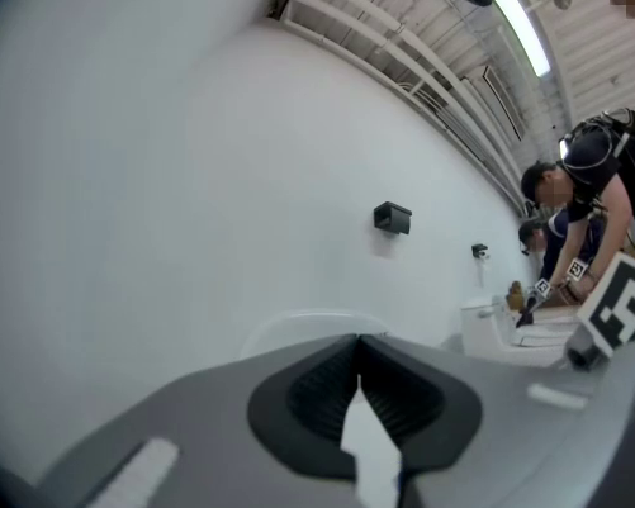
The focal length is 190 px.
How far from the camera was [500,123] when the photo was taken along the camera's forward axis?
4.289 ft

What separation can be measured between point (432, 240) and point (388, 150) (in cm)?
64.5

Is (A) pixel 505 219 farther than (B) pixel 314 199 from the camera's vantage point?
Yes

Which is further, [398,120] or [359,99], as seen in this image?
[398,120]

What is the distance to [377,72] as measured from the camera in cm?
118.4

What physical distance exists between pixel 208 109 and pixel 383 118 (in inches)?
43.46

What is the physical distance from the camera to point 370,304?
775 millimetres

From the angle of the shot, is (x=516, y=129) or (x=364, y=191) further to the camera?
(x=516, y=129)

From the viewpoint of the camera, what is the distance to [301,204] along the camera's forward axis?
2.430 feet

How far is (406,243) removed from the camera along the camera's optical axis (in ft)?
3.074

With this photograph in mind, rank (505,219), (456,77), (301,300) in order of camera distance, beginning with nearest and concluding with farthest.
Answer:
(301,300)
(456,77)
(505,219)

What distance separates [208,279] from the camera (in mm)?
570

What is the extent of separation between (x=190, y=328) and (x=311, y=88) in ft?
4.199

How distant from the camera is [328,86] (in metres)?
0.963

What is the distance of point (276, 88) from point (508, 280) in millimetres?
2920

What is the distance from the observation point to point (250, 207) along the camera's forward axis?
66.1 centimetres

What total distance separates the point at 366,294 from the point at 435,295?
50.5 cm

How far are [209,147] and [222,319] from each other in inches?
23.95

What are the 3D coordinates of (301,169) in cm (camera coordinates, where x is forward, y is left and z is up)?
(77.1, 7.7, 35.8)

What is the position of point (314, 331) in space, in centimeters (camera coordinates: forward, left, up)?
(38.6, 0.8, -16.0)

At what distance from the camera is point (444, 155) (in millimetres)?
1424

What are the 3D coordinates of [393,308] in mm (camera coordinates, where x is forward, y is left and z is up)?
(821, -343, -257)

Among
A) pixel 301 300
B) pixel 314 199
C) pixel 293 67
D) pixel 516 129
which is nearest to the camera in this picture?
pixel 301 300
